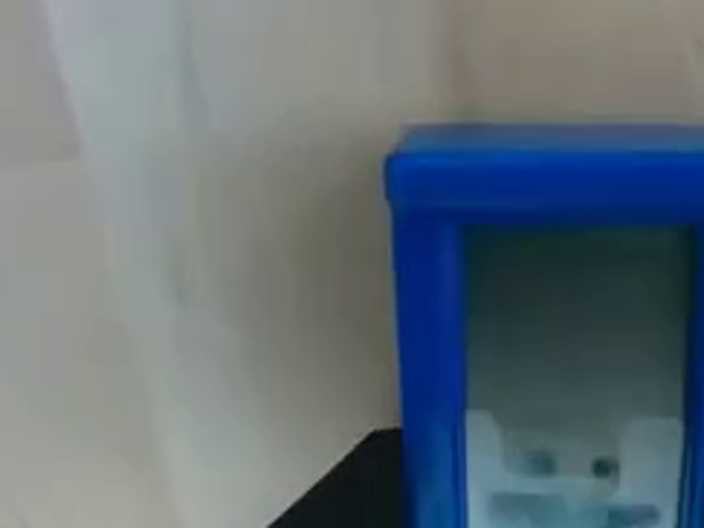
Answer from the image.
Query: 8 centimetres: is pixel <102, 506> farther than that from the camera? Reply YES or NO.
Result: YES
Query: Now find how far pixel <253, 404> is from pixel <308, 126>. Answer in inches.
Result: Around 1.5 inches
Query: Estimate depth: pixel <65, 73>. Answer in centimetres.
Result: Around 11.6 centimetres
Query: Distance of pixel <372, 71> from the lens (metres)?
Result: Around 0.107 metres
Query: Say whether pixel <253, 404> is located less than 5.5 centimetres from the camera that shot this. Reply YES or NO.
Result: NO
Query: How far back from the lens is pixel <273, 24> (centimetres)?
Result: Around 10.8 centimetres
